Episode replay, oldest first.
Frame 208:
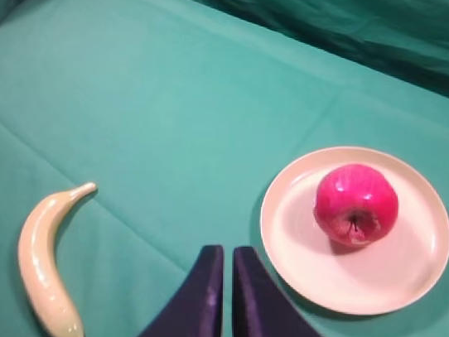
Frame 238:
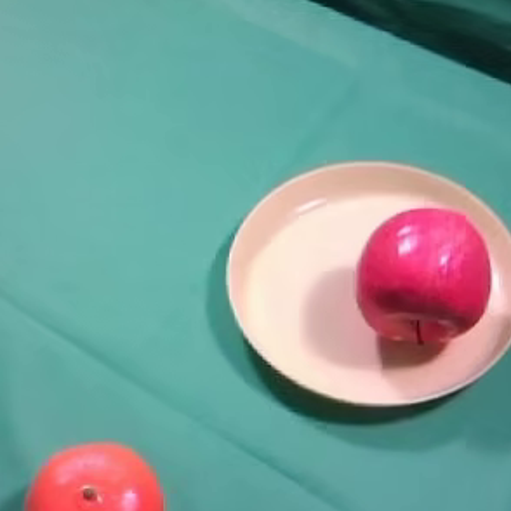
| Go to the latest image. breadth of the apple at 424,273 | 7.0 centimeters. |
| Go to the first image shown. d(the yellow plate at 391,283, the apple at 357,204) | 9.3 centimeters. |
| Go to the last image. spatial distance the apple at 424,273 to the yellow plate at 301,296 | 10.6 centimeters. |
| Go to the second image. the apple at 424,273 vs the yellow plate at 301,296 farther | The yellow plate. |
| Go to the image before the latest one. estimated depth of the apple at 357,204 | 37.2 centimeters. |
